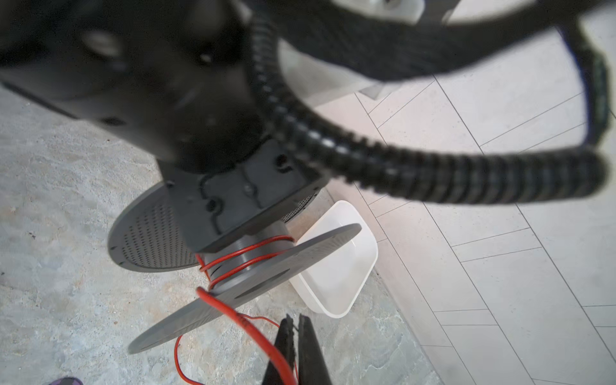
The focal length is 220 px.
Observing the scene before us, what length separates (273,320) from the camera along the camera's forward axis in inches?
15.86

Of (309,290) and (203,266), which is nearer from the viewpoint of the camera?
(203,266)

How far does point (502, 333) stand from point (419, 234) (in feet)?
0.84

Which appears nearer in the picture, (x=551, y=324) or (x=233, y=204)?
(x=233, y=204)

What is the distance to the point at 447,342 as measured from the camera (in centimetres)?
56.7

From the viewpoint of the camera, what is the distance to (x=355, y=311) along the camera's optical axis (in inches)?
20.32

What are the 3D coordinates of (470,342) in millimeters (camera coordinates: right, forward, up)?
(426, 526, -306)

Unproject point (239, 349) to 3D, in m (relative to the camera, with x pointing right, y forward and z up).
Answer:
(-0.094, 0.356, -0.218)

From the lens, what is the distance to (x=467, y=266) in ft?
1.55

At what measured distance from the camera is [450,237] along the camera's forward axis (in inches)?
18.69

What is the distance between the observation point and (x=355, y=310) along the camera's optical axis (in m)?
0.52

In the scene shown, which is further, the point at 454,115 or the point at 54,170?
the point at 454,115

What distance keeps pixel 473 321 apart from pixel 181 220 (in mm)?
669

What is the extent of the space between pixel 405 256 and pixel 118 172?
2.078ft

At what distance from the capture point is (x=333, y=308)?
443mm

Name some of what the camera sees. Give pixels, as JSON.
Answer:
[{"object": "blurred black ribbed hose", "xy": [366, 156]}]

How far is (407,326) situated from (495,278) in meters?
0.25

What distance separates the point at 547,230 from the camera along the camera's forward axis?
0.37 m
